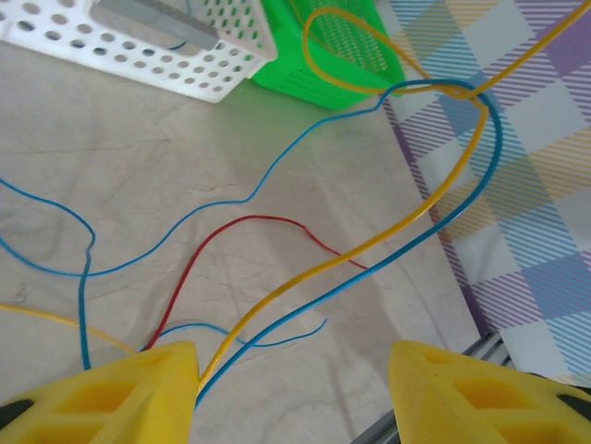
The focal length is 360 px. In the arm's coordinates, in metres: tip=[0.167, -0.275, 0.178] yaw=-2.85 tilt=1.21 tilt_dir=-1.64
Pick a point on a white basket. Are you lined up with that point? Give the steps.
White basket: pixel (58, 28)
Going straight down, the gripper lands at: (79, 419)
Gap right in the picture ≈ -0.094 m
Gap up in the picture ≈ 0.214 m
Picture right, in the arm's axes = (cos(yaw), sin(yaw)) = (cos(-2.85), sin(-2.85)) = (-0.958, -0.287)
Picture up, in the arm's axes = (-sin(yaw), cos(yaw)) = (0.287, -0.958)
Move = gap right × picture right + gap up × picture up = -0.094 × (-0.958, -0.287) + 0.214 × (0.287, -0.958) = (0.151, -0.178) m
Target = tip + move = (0.167, -0.275) + (0.151, -0.178) = (0.318, -0.453) m
Distance to move = √(0.151² + (-0.178)²) = 0.233 m
Lined up (within 0.02 m)? 0.233 ≥ 0.02, so no
